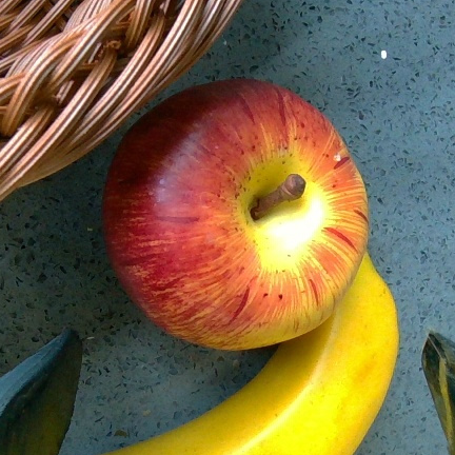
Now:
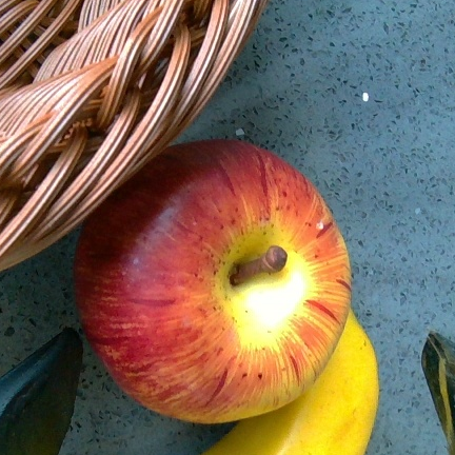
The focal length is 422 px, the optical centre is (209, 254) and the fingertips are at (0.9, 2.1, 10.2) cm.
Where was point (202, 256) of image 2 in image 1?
[224, 178]
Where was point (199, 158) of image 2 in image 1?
[220, 90]
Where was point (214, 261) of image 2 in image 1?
[235, 185]
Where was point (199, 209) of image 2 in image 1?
[221, 134]
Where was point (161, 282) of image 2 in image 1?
[186, 201]
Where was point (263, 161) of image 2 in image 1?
[282, 95]
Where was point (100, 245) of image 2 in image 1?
[128, 171]
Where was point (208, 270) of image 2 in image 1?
[229, 192]
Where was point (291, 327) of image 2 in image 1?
[310, 252]
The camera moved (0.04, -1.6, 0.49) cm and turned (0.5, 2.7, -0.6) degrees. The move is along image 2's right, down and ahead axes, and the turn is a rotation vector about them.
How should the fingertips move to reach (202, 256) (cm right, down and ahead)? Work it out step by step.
Same point in image 1: (224, 178)
Lens distortion: small
Corrected for the turn = (224, 178) rotated by (-0.5, -2.7, 0.6) degrees = (205, 182)
Shift in y = 182 − 256 = -74 px
Pixels from centre = 182 − 254 = -72 px
Depth = (focal length × move down − pixels from centre × move ahead) / shift = (422 × (-1.6) − (-72) × 0.49) / (-74) = (-675.2 − (-35.28)) / (-74) = -639.92 / (-74) = 8.6 cm
Right of the camera = (x − centre x) × depth / focal length = (202 − 209) × 8.6 / 422 = -0.1 cm
Down from the camera = (y − centre y) × depth / focal length = (256 − 254) × 8.6 / 422 = 0.0 cm
From the fingertips = (right, down, depth) − fingertips = (-0.1, 0.0, 8.6) − (0.9, 2.1, 10.2) = (-1.0, -2.1, -1.6) cm
Between the fingers? no
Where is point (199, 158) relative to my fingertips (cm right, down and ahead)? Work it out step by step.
Same point in image 1: (220, 90)
Lens distortion: small
Corrected for the turn = (220, 90) rotated by (-0.5, -2.7, 0.6) degrees = (202, 94)
Shift in y = 94 − 158 = -64 px
Pixels from centre = 94 − 254 = -160 px
Depth = (focal length × move down − pixels from centre × move ahead) / shift = (422 × (-1.6) − (-160) × 0.49) / (-64) = (-675.2 − (-78.4)) / (-64) = -596.8 / (-64) = 9.3 cm
Right of the camera = (x − centre x) × depth / focal length = (199 − 209) × 9.3 / 422 = -0.2 cm
Down from the camera = (y − centre y) × depth / focal length = (158 − 254) × 9.3 / 422 = -2.1 cm
From the fingertips = (right, down, depth) − fingertips = (-0.2, -2.1, 9.3) − (0.9, 2.1, 10.2) = (-1.1, -4.2, -0.9) cm
Between the fingers? no
